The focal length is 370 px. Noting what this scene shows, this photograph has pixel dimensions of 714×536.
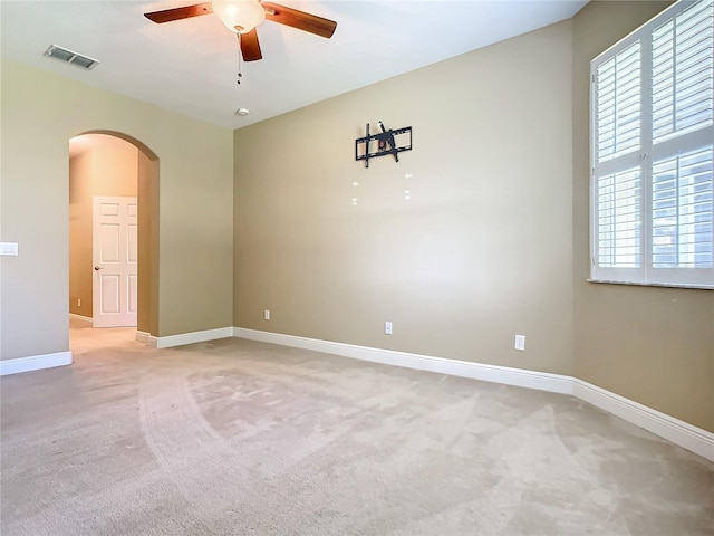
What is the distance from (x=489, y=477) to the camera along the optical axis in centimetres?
172

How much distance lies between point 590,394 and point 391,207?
2.31 m

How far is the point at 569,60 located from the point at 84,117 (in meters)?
4.56

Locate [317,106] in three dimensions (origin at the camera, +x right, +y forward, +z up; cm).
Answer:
(-46, 430, 189)

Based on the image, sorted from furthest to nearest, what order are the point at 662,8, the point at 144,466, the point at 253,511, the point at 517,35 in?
1. the point at 517,35
2. the point at 662,8
3. the point at 144,466
4. the point at 253,511

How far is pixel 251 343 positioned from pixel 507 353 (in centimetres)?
309

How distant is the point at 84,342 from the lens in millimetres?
4797

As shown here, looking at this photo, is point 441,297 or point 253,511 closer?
point 253,511

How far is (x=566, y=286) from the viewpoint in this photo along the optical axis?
9.29 feet

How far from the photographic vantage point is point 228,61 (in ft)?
11.0

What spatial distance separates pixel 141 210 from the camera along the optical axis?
15.9 feet

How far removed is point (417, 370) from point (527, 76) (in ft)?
8.85

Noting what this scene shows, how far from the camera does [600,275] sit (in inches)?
101

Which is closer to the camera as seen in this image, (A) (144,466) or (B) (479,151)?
(A) (144,466)

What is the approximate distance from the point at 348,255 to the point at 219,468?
2615 millimetres

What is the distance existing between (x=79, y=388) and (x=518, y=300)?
3.65 m

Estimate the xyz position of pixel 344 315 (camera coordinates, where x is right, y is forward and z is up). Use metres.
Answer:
(-0.14, 4.10, -0.53)

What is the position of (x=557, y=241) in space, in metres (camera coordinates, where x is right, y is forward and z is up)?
(1.56, 2.86, 0.20)

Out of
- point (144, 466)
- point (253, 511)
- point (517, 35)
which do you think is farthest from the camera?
point (517, 35)

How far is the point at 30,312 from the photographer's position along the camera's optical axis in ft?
11.5

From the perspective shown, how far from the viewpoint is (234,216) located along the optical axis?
522 centimetres

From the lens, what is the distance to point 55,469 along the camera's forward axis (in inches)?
69.6

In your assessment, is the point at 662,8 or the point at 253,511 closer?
the point at 253,511
